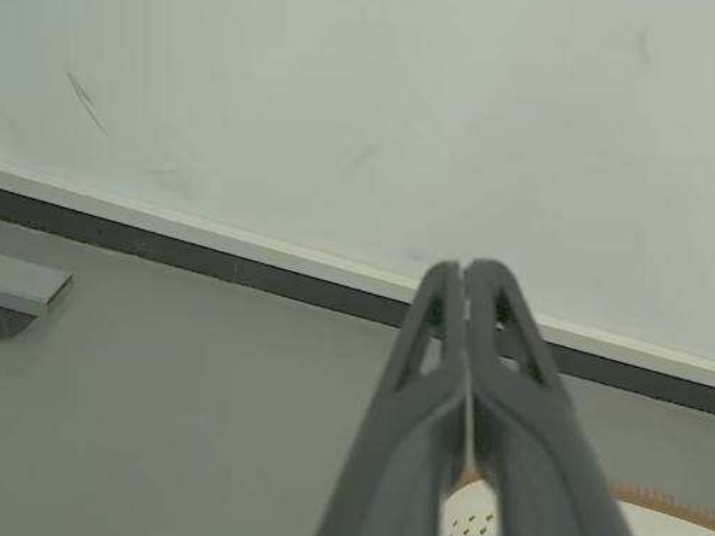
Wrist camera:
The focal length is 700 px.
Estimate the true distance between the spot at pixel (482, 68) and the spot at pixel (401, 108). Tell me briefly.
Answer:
Roughly 8.1 centimetres.
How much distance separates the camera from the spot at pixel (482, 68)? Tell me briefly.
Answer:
Around 57.0 centimetres.
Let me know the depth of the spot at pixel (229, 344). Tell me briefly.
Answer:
Somewhere near 71.9 centimetres.
